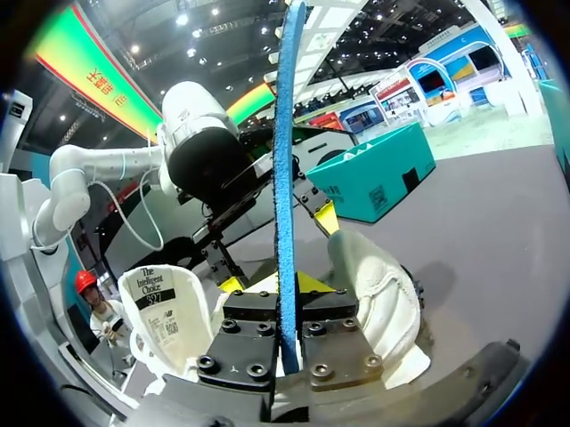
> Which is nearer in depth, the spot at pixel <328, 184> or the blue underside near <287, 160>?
Going with the blue underside near <287, 160>.
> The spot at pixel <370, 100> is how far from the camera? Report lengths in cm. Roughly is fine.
614 cm, roughly.
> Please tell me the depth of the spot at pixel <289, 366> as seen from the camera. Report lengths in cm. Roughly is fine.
It's 7 cm away.
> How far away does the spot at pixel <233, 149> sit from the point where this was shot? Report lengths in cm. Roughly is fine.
It's 15 cm away.
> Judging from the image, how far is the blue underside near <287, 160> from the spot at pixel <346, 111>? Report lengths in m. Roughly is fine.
I'd say 7.89 m.
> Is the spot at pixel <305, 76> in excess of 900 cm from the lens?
No
